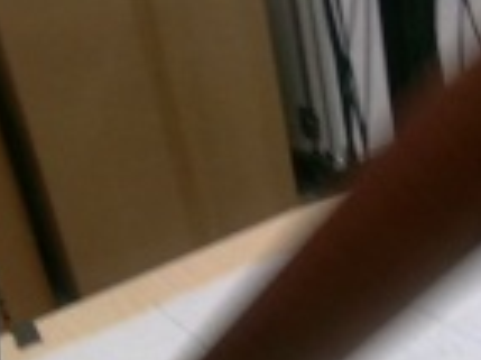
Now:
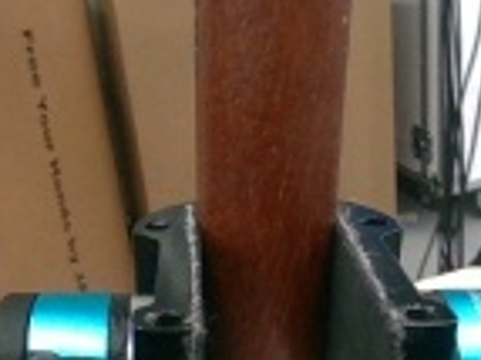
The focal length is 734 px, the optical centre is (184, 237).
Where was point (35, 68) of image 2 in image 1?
out of view
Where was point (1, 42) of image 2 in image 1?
out of view
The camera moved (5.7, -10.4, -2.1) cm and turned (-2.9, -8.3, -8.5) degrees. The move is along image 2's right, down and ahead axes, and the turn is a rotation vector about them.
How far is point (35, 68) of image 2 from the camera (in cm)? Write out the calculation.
Same point in image 1: out of view, so can't triangulate
Depth by eye ≈ 157.5 cm
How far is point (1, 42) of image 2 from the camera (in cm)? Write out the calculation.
Same point in image 1: out of view, so can't triangulate
Depth by eye ≈ 145.8 cm
